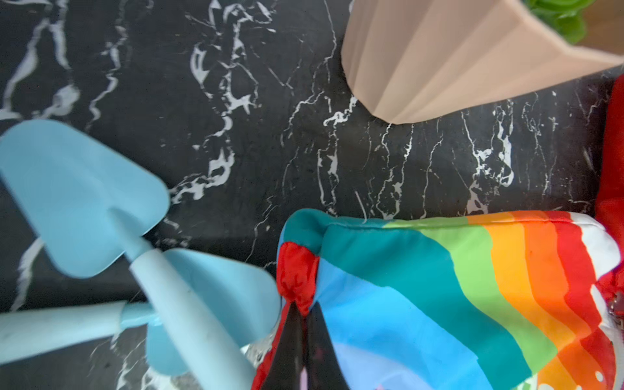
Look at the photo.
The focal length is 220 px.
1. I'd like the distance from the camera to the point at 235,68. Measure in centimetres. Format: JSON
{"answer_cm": 17.1}
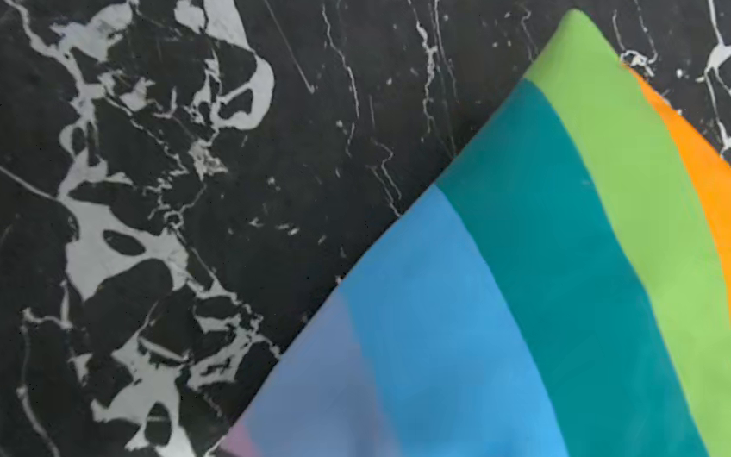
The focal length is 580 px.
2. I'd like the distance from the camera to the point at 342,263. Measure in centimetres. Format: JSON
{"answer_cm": 16.2}
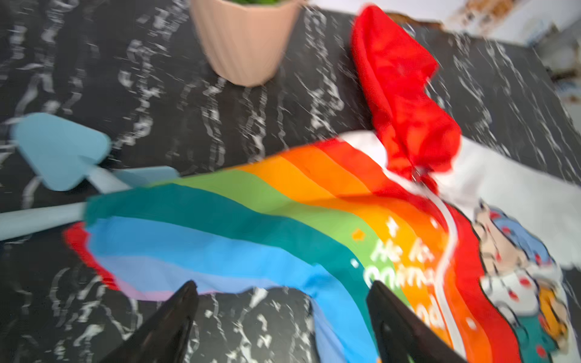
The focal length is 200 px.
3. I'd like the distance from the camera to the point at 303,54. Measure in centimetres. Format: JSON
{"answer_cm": 35.6}
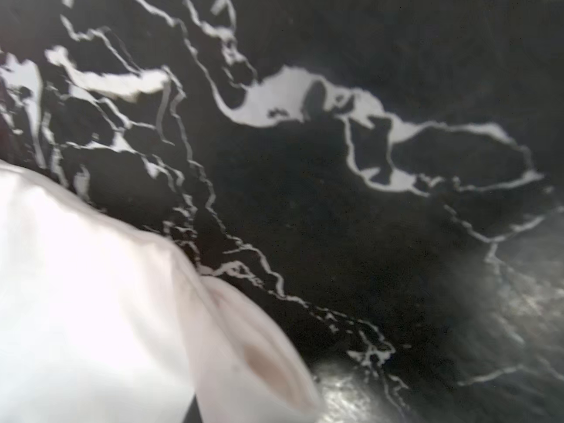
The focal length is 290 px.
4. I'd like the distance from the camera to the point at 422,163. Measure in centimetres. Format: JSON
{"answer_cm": 8.4}
